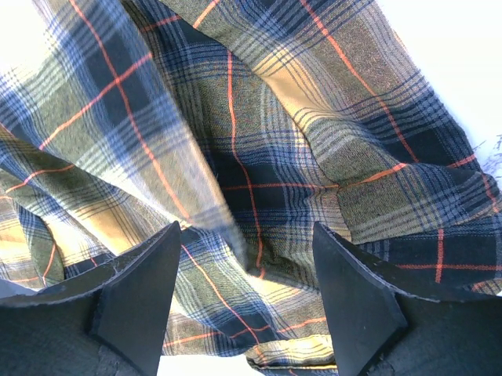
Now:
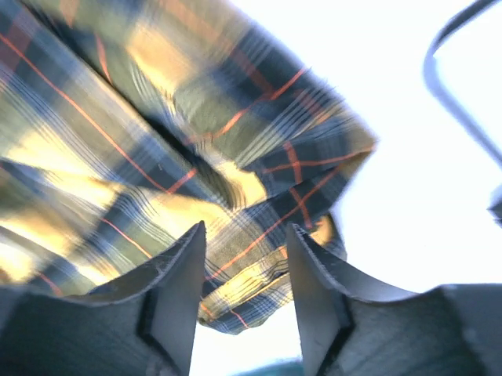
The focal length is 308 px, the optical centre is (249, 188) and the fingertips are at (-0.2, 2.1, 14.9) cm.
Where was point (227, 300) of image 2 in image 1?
[287, 353]
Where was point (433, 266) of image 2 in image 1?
out of view
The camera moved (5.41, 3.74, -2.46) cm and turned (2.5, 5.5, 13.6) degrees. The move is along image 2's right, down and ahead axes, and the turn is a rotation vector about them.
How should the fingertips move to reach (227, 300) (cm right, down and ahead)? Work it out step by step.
In image 1: (287, 353)
Lens distortion: small
Corrected for the turn = (287, 353) rotated by (-2.5, -5.5, -13.6) degrees = (298, 358)
Disparity in x = 298 - 227 = 71 px
Pixels from centre = 298 - 249 = 49 px
Depth = (focal length * move right - pixels from centre * move ahead) / disparity = (308 * 5.41 - 49 * (-2.46)) / 71 = (1666.28 - (-120.54)) / 71 = 1786.82 / 71 = 25.2 cm
Right of the camera = (x - centre x) * depth / focal length = (227 - 249) * 25.2 / 308 = -1.8 cm
Down from the camera = (y - centre y) * depth / focal length = (300 - 188) * 25.2 / 308 = 9.2 cm
From the fingertips = (right, down, depth) - fingertips = (-1.8, 9.2, 25.2) - (-0.2, 2.1, 14.9) = (-1.6, 7.1, 10.3) cm
Between the fingers? no
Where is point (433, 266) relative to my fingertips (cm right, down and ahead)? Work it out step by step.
In image 1: out of view, so can't triangulate
Estimated depth ~ 23.7 cm
Right of the camera ~ 14.4 cm
Down from the camera ~ 6.1 cm
From the fingertips = (right, down, depth) - fingertips = (14.4, 6.1, 23.7) - (-0.2, 2.1, 14.9) = (14.6, 4.0, 8.8) cm
Between the fingers? no
